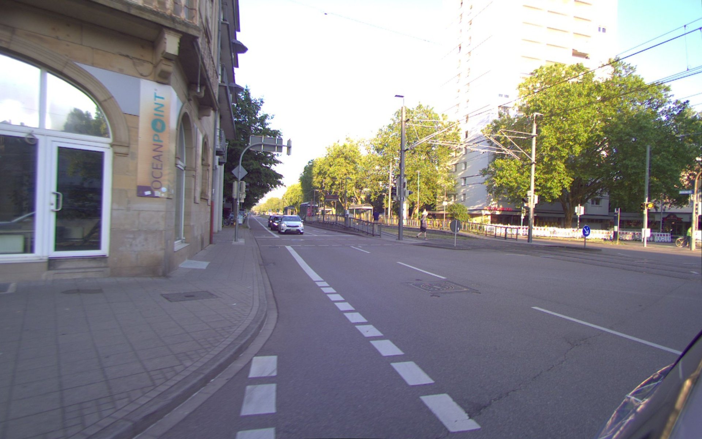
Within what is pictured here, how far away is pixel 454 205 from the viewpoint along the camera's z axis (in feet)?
189

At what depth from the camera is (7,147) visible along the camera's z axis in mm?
9618

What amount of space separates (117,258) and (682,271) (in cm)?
1430

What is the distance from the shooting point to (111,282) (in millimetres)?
6391

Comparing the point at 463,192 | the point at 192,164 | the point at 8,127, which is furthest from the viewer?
the point at 463,192

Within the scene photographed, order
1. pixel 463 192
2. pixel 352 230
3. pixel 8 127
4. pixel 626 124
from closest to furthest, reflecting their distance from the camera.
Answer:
1. pixel 8 127
2. pixel 352 230
3. pixel 626 124
4. pixel 463 192

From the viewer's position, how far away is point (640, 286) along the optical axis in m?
8.00

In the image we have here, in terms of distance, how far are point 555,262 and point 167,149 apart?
39.4 ft

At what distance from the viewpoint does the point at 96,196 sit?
6874 millimetres

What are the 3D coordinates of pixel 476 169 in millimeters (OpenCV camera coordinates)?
(22391, -7615, 62600)

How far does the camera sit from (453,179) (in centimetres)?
6555

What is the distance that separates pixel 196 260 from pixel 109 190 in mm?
3450

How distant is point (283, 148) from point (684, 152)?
4601 cm

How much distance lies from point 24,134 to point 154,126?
2004 mm

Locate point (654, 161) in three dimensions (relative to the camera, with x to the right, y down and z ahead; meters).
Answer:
(33.80, -5.69, 39.80)

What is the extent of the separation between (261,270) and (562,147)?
40753 mm

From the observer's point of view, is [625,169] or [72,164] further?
[625,169]

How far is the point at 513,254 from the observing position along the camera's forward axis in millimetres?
15031

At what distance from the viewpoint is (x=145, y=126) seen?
7.12 meters

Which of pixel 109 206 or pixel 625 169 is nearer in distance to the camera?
pixel 109 206

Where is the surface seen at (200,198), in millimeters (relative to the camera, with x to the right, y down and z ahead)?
(-4941, -543, 12258)

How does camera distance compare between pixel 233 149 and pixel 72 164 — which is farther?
pixel 233 149

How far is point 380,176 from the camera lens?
232 feet
